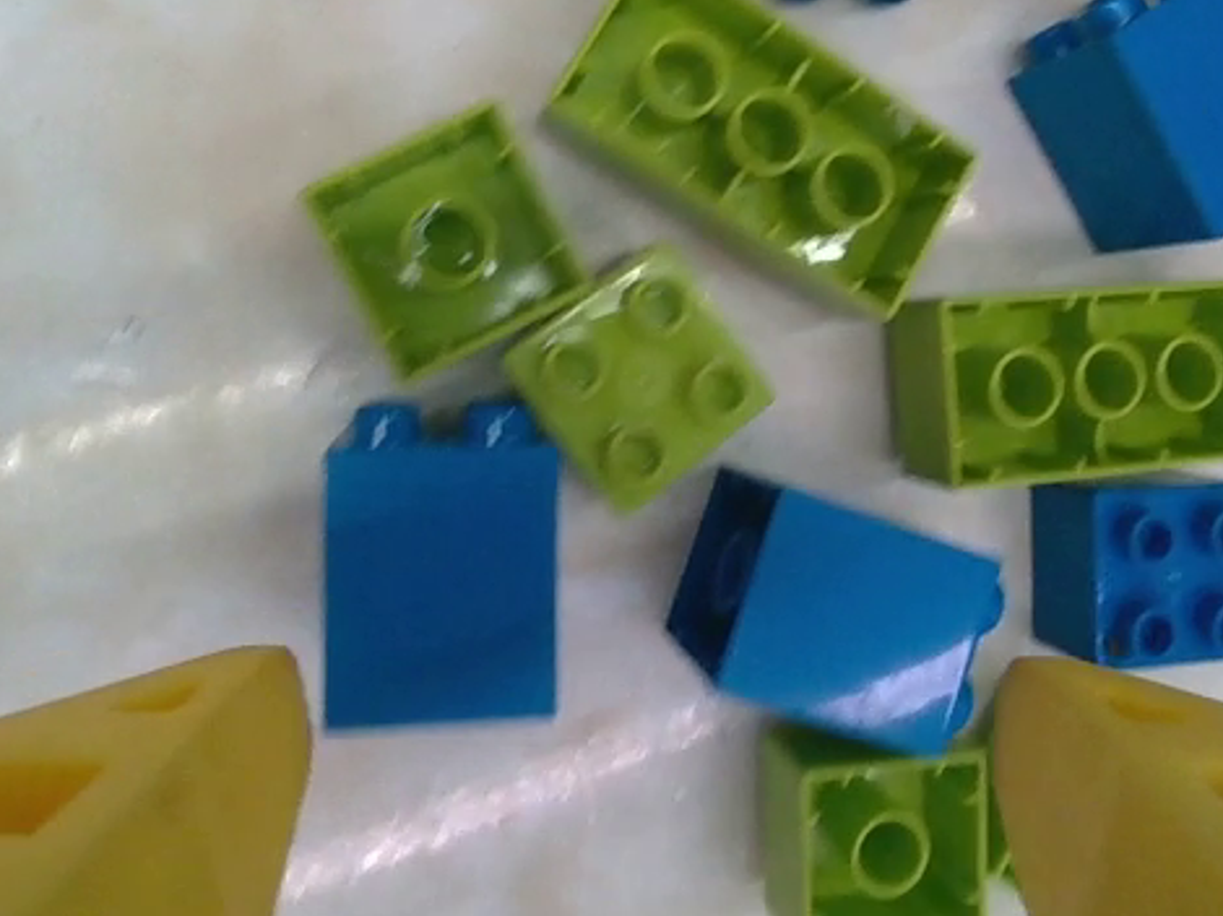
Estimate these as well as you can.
**Question:** Which thirds line could the blue studded plastic brick at (1177, 113) reach without crossing the centre of the frame: left or right?
**Answer:** right

**Question:** Switching this landscape shot to portrait by rotating it 90 degrees to the left, is the longer lime brick at (693, 89) below or above the blue studded plastic brick at (1177, 113)?
**Answer:** below

